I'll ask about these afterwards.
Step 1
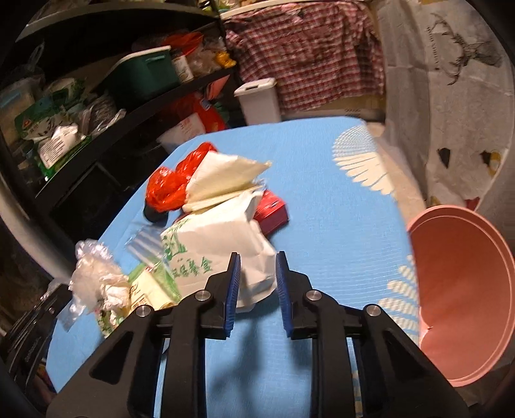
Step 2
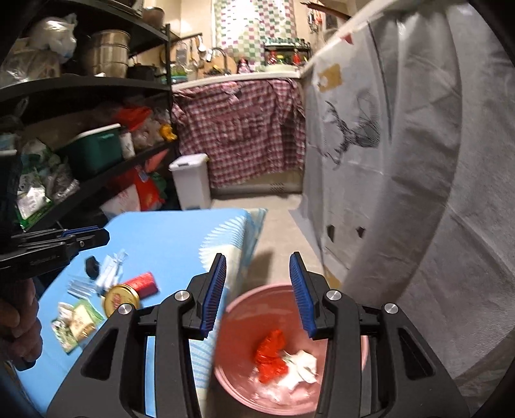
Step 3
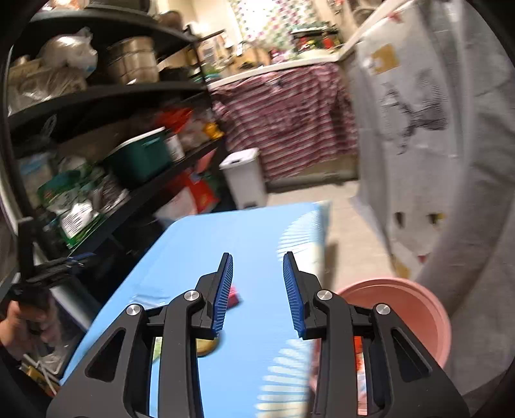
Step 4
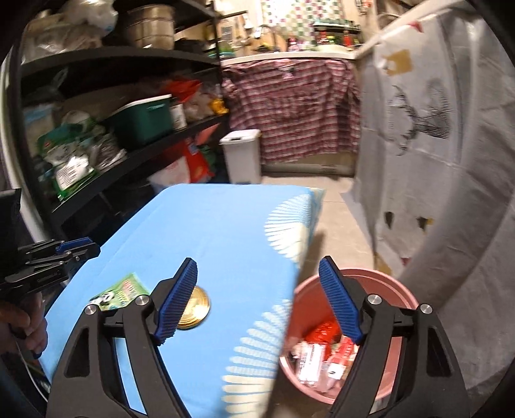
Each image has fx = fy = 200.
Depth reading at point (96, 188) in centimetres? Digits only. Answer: 38.4
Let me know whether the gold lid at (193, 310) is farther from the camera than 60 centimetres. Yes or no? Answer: No
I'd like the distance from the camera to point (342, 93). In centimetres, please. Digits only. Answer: 88.2
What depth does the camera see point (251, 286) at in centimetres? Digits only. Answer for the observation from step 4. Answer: 28.7
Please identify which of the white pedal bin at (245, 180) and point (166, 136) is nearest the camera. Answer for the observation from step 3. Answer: point (166, 136)
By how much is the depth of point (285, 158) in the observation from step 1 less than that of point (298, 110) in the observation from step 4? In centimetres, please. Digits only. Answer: 73.8
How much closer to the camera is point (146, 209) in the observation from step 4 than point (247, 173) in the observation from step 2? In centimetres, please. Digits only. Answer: 73.7
